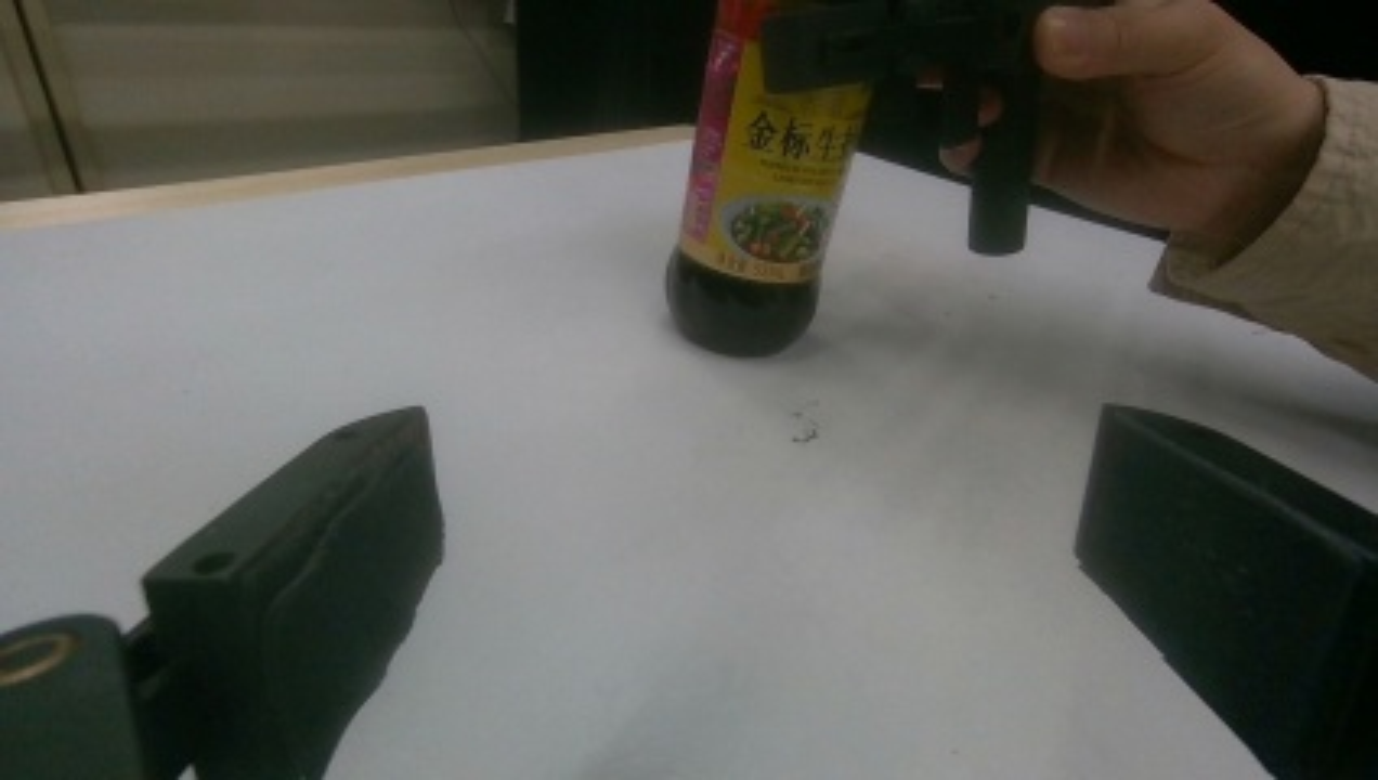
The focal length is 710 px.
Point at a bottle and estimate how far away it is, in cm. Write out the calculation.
Location: (771, 138)
Opposite edges: (694, 163), (841, 192)
Apparent span = √((841 - 694)² + (192 - 163)²) = 150 px
Real span ≈ 5.5 cm
Depth = focal length × real span / apparent span = 710 × 5.5 / 150 = 26.0 cm
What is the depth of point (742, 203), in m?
0.252
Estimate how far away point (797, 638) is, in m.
0.176
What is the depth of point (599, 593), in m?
0.180
